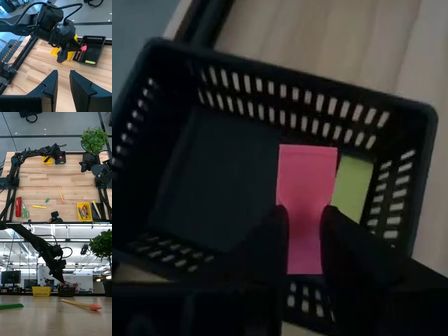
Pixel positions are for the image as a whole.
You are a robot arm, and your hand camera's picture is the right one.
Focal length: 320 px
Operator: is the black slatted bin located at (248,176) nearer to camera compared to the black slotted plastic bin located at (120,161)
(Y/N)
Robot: N
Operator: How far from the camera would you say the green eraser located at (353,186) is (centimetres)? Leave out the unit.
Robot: 18.3
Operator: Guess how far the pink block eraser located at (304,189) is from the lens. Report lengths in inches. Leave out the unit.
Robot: 3.9
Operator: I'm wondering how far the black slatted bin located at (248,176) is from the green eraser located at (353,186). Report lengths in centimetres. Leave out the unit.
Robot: 6.3
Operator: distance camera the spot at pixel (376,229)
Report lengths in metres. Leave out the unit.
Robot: 0.162
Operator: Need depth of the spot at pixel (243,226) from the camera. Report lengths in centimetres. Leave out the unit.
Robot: 18.6
